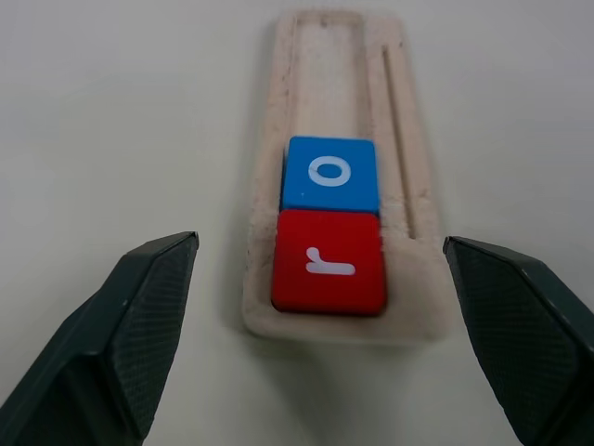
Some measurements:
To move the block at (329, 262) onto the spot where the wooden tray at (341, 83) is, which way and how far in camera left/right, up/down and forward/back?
right by 1cm, then up by 7cm, then forward by 6cm
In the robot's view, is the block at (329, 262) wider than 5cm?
no
